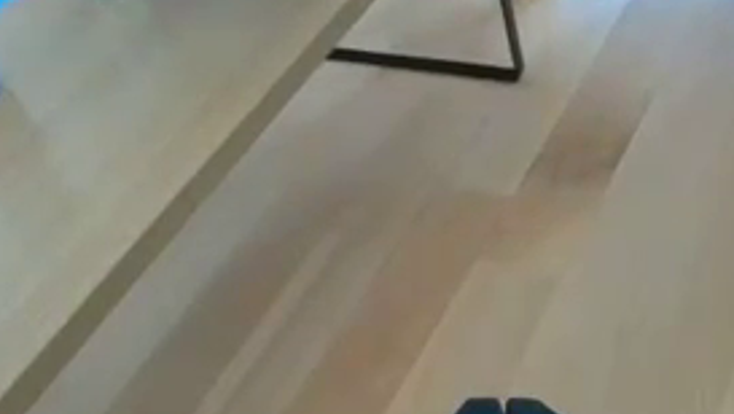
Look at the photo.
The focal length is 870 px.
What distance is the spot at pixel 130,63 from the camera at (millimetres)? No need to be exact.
397

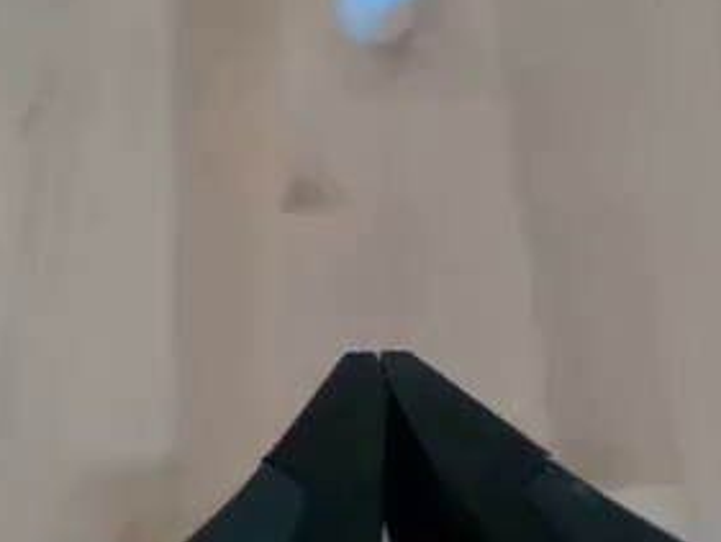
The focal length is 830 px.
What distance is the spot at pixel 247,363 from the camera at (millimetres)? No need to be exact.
323

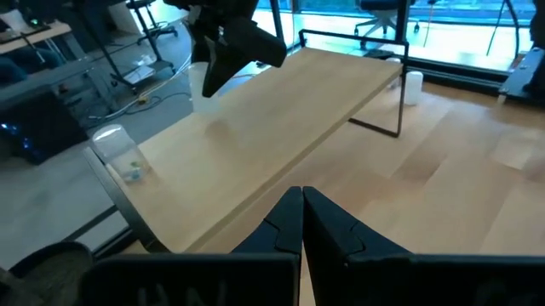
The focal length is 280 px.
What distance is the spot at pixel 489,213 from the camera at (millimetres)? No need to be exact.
368

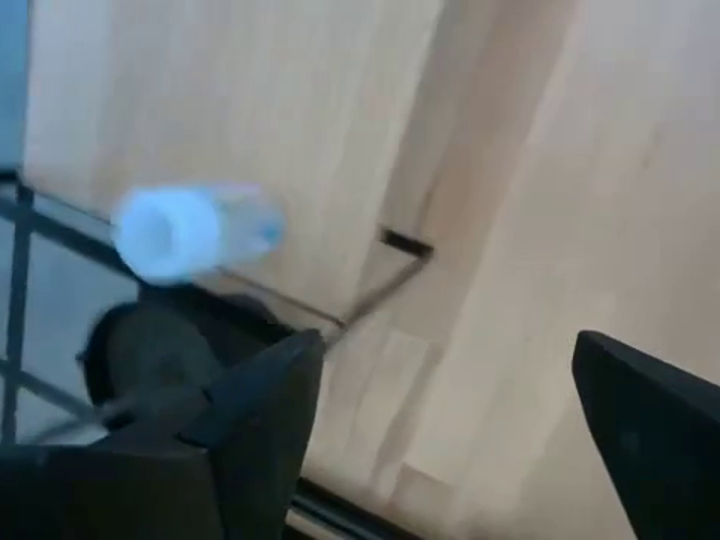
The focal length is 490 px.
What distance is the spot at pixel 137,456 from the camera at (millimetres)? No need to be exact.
49

